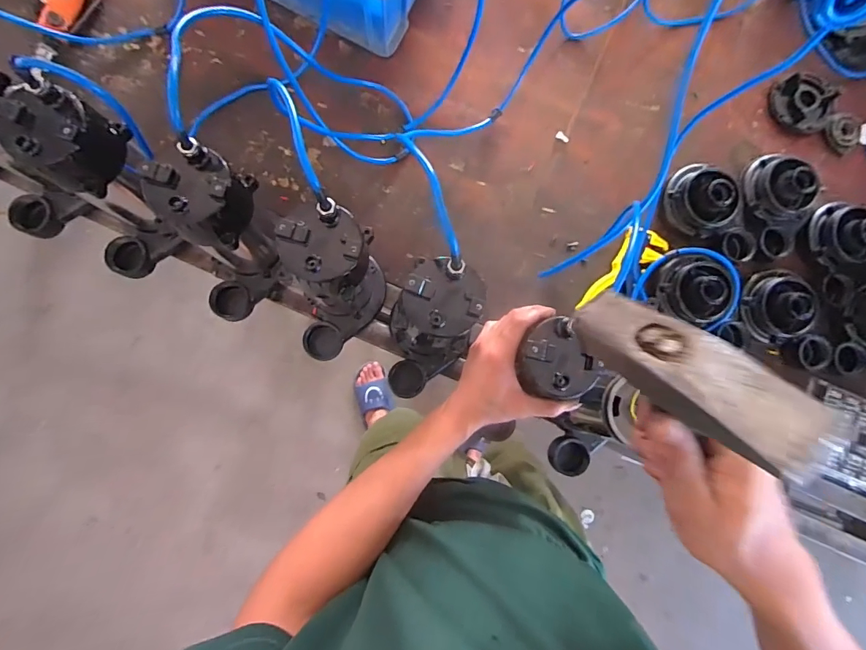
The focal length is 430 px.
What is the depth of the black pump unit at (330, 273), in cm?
52.8
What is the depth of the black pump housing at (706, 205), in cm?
65.7
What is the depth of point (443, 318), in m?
0.48
